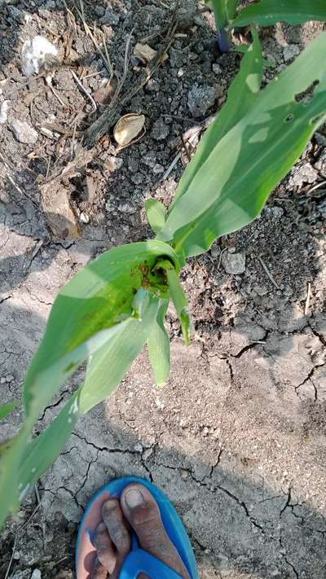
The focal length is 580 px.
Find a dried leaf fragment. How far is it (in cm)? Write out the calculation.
Location: (59, 211)
Edge pixels: (49, 182), (70, 239)
Size in pixels = sqrt((70 - 49)^2 + (239 - 182)^2) = 61 px
True size: about 5.5 cm
Distance from the camera = focal length * true size / size in pixels = 580 * 5.5 / 61 = 52.3 cm
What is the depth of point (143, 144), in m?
0.513
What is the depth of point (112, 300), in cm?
36.3
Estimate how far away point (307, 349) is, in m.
0.527
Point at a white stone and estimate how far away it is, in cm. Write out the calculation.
Location: (36, 54)
Edge pixels: (23, 72), (47, 40)
Size in pixels = sqrt((47 - 23)^2 + (72 - 40)^2) = 40 px
True size: about 3.5 cm
Distance from the camera = focal length * true size / size in pixels = 580 * 3.5 / 40 = 50.8 cm
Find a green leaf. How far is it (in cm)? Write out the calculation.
Location: (228, 112)
Edge pixels: (158, 236), (257, 36)
Size in pixels = sqrt((257 - 158)^2 + (236 - 36)^2) = 223 px
True size: about 14.7 cm
Distance from the camera = focal length * true size / size in pixels = 580 * 14.7 / 223 = 38.2 cm
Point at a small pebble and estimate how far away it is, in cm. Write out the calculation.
Location: (200, 100)
Edge pixels: (192, 116), (209, 86)
Size in pixels = sqrt((209 - 192)^2 + (116 - 86)^2) = 34 px
True size: about 2.8 cm
Distance from the camera = focal length * true size / size in pixels = 580 * 2.8 / 34 = 47.8 cm
